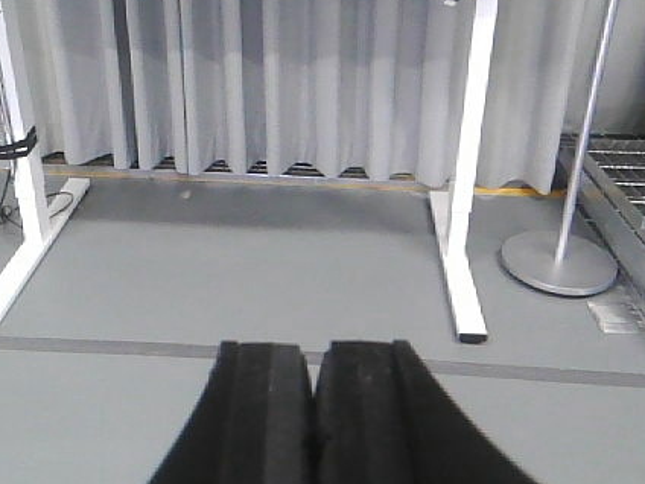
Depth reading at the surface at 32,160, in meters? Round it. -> around 1.8 m
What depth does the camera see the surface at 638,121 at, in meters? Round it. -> around 2.3 m
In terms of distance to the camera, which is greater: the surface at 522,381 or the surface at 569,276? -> the surface at 569,276
